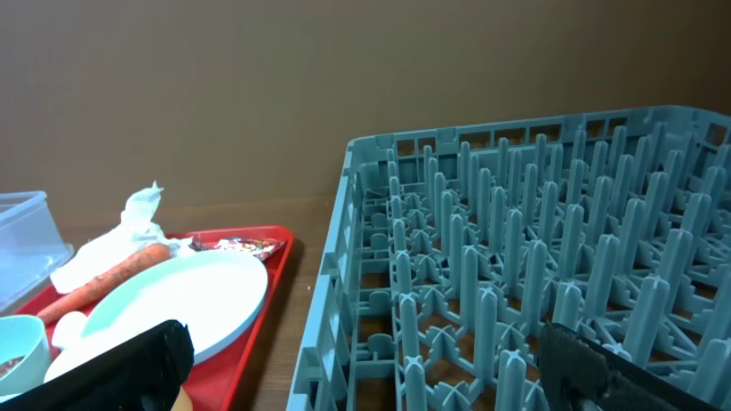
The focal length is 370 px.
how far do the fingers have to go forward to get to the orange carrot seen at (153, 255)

31.7 centimetres

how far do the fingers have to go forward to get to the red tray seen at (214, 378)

15.4 centimetres

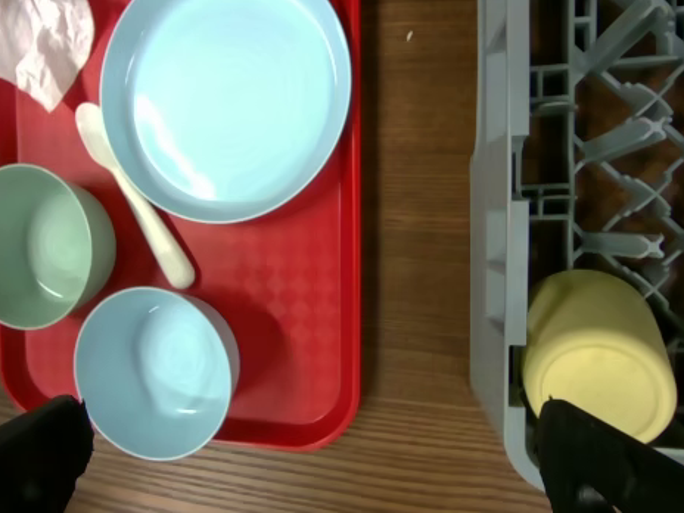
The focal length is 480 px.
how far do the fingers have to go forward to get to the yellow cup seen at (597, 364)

9.1 centimetres

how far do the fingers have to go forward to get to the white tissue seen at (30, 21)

31.8 centimetres

